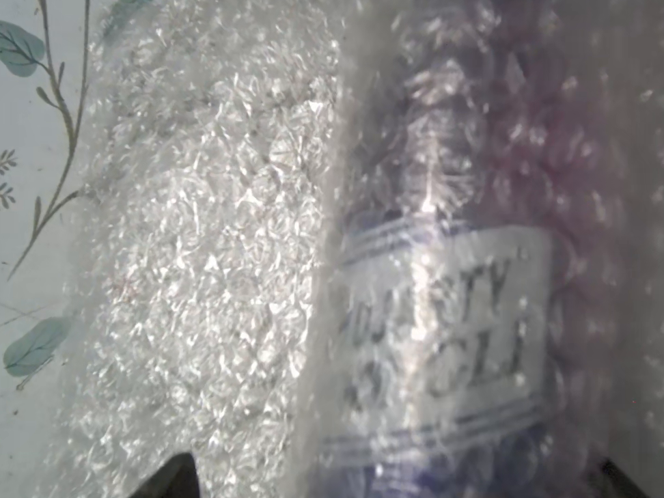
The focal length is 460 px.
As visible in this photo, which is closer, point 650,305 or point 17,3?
point 650,305

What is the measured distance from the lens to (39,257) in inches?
6.50

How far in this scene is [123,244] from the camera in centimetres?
15.7

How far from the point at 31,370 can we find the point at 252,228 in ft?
0.273

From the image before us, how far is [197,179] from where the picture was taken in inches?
5.96

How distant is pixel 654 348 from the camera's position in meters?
0.110

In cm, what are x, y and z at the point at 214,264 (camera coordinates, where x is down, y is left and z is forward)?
(0.4, 3.5, 14.7)

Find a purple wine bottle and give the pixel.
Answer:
(445, 328)

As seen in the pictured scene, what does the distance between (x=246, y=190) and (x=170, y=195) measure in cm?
2.6

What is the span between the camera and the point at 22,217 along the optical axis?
0.553 feet

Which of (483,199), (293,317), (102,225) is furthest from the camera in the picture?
(102,225)

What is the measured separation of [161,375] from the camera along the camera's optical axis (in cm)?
14.9

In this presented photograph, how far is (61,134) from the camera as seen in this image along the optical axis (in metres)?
0.168

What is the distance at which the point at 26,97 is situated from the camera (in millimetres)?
173

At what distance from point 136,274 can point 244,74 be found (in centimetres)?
6.8

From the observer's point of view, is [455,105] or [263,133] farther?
[263,133]

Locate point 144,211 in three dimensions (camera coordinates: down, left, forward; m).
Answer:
(-0.012, 0.058, 0.156)

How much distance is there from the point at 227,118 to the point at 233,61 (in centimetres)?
1.8
